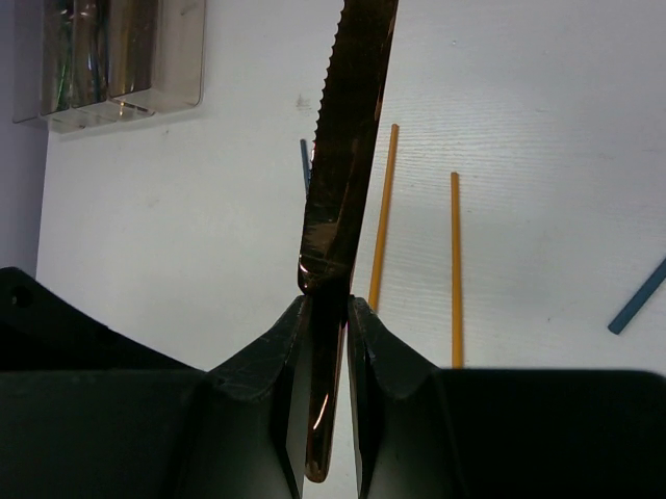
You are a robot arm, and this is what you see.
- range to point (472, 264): 30 centimeters
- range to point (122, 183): 52 centimeters
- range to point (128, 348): 16 centimeters
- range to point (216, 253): 43 centimeters
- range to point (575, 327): 26 centimeters
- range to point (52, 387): 3 centimeters
